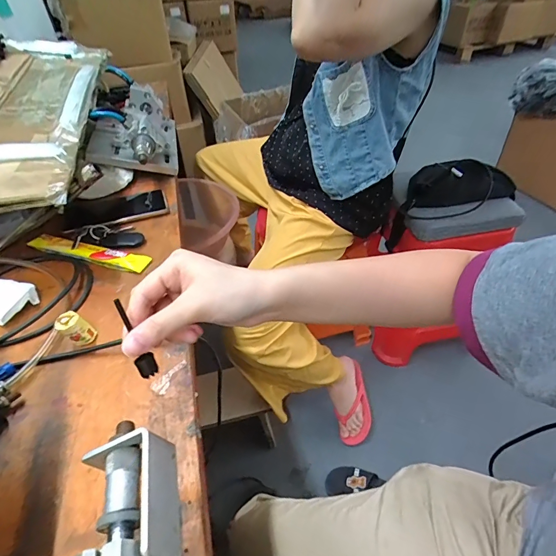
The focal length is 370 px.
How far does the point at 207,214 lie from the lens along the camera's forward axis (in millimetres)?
1280

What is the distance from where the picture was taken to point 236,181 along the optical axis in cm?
112.4

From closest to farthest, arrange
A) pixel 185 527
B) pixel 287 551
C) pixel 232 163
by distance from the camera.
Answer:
pixel 185 527 → pixel 287 551 → pixel 232 163

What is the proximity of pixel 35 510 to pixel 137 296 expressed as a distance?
0.201 metres

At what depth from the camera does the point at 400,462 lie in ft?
3.323

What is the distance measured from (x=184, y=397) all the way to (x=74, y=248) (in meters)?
0.315

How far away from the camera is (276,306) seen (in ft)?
0.983

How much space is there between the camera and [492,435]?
1.006 meters

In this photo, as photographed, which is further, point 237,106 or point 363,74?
point 237,106

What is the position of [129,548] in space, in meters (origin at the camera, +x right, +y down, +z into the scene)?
(-0.084, 0.153, 0.209)

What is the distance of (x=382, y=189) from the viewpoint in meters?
0.786

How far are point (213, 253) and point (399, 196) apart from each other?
54.7 cm

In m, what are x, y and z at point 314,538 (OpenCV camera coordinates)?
(0.042, 0.305, 0.433)

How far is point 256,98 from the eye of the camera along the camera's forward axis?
1884 mm

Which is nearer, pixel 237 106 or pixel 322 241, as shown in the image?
pixel 322 241

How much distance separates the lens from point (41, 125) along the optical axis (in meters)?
0.571

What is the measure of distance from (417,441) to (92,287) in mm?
939

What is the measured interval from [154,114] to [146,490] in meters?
0.819

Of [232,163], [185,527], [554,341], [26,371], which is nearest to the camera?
[554,341]

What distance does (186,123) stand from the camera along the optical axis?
2.065 meters

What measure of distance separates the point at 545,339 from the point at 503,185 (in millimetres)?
900

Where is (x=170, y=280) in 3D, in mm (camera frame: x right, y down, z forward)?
(-85, 2, 290)
